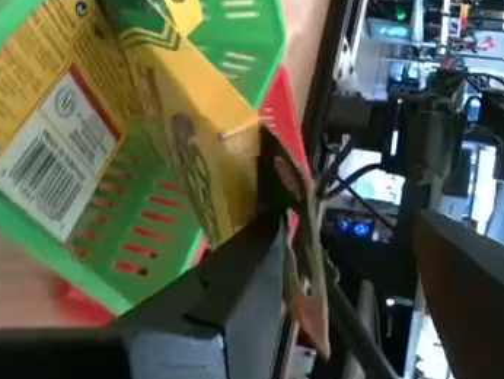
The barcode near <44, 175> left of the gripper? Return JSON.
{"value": true}
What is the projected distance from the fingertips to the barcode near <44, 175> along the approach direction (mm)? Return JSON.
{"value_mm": 36}
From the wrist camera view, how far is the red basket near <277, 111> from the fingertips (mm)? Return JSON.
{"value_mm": 167}
